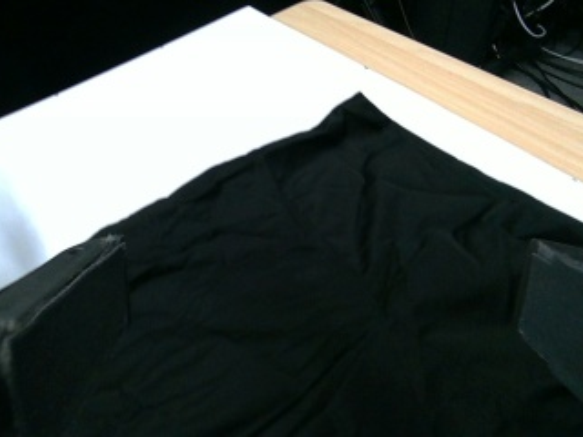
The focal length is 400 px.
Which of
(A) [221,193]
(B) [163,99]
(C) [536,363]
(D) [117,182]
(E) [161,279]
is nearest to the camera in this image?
(C) [536,363]

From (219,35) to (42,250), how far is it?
0.30 meters

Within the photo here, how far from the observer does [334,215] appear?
0.874 ft

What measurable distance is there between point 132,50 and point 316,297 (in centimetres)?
47.1

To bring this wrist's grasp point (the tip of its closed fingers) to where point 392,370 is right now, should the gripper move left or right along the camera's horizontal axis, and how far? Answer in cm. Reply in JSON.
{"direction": "right", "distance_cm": 4.5}

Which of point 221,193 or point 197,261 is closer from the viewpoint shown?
point 197,261

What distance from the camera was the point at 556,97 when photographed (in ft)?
4.36

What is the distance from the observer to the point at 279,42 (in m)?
0.42

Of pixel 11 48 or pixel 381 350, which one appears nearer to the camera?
pixel 381 350

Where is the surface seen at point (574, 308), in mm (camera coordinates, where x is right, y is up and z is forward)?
(52, -17, 74)

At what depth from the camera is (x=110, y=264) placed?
0.253 feet

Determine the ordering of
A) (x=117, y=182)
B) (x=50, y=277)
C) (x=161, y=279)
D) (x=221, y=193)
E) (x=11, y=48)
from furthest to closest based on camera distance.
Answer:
1. (x=11, y=48)
2. (x=117, y=182)
3. (x=221, y=193)
4. (x=161, y=279)
5. (x=50, y=277)

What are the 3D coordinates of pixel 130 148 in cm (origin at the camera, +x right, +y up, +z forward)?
(-14.1, 6.1, 34.3)

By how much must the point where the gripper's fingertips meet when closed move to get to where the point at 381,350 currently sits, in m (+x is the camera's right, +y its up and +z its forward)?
(0.041, -0.062, 0.094)

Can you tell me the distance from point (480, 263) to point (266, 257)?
0.411ft

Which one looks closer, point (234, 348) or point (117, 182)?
point (234, 348)

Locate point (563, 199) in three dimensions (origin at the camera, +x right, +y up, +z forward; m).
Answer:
(0.179, 0.013, 0.263)

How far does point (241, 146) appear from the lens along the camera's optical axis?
329mm

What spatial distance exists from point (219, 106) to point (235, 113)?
0.83 inches

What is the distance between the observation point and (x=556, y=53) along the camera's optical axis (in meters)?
1.45

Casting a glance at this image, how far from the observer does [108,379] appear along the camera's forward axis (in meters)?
0.21

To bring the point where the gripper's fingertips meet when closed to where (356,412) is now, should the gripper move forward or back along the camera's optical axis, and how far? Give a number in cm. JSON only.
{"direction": "forward", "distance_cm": 7.8}

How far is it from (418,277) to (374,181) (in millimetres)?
82

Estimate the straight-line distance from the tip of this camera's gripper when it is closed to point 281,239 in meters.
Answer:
0.14

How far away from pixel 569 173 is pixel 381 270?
0.602ft

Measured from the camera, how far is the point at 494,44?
1.28 metres

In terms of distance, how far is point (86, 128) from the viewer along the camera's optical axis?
36.8 cm
